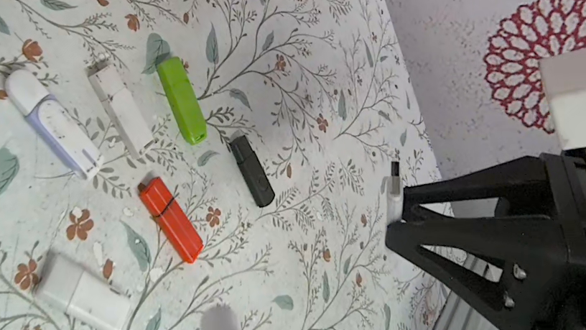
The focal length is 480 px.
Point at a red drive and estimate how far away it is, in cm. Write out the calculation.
Pixel: (157, 198)
Opposite edges: (147, 182), (197, 257)
Apparent size = √((197 − 147)² + (257 − 182)²) = 90 px
Real size ≈ 5.9 cm
Distance from the camera = focal length × real size / apparent size = 480 × 5.9 / 90 = 31.5 cm
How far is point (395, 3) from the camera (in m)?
0.751
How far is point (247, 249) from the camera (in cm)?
37.0
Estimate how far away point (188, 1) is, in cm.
38.7
